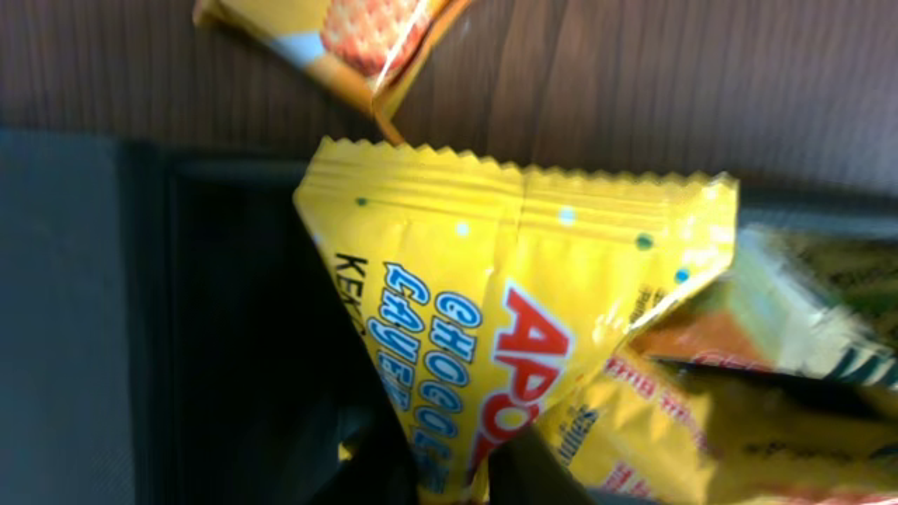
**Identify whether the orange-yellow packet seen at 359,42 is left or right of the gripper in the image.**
left

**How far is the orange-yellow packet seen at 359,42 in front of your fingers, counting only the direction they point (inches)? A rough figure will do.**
2

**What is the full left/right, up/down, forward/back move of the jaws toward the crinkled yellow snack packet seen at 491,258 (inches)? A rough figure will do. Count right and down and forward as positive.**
0, -2, -1

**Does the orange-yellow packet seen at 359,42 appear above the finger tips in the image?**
yes

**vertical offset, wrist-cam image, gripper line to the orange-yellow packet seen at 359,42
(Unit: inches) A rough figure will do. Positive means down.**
-3

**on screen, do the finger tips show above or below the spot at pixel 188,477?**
above

